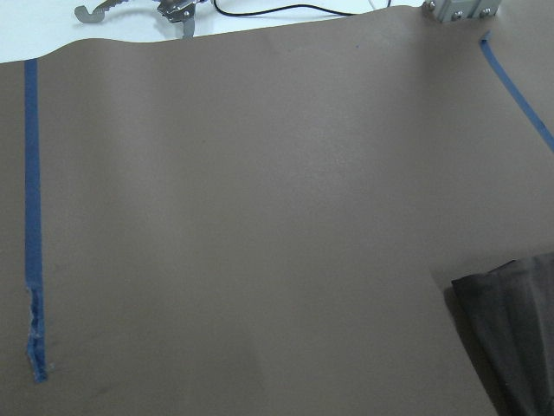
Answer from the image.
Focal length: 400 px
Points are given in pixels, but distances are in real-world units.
Euclidean distance point (304, 104) to point (201, 251)	15.1 cm.
sensor-to-point (169, 92) distance	32.7 cm.
point (228, 126) range from camera	31.5 cm.
